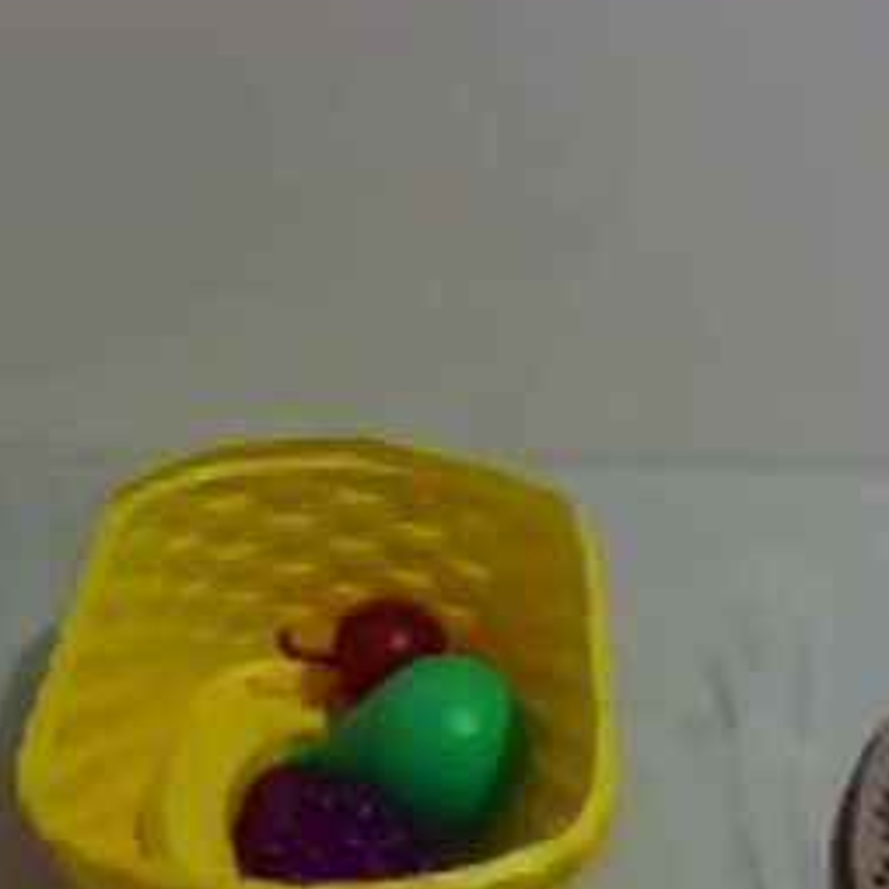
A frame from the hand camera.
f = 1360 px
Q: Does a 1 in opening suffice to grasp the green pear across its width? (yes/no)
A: no
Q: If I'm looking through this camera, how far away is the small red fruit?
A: 22.1 in
